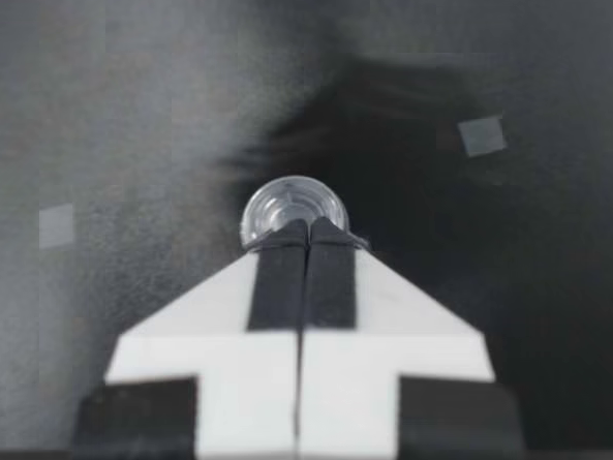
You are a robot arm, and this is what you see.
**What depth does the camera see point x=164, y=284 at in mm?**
About 321 mm

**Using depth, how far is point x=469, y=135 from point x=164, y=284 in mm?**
About 167 mm

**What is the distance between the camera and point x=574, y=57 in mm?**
About 333 mm

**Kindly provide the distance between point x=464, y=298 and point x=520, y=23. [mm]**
About 151 mm

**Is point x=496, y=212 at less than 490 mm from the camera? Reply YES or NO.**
YES

